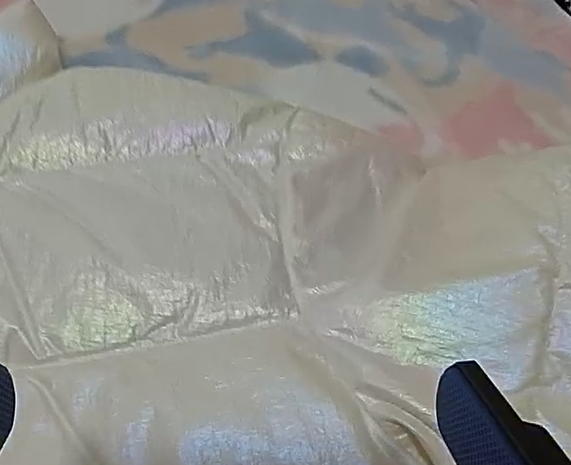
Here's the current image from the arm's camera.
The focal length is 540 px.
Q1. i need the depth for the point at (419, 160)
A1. Its depth is about 11.9 inches.

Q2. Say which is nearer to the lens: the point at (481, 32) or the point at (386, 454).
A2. I'd say the point at (386, 454).

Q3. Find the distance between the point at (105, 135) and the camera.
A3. It's about 10.2 inches away.

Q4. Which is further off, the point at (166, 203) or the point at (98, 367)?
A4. Probably the point at (166, 203).

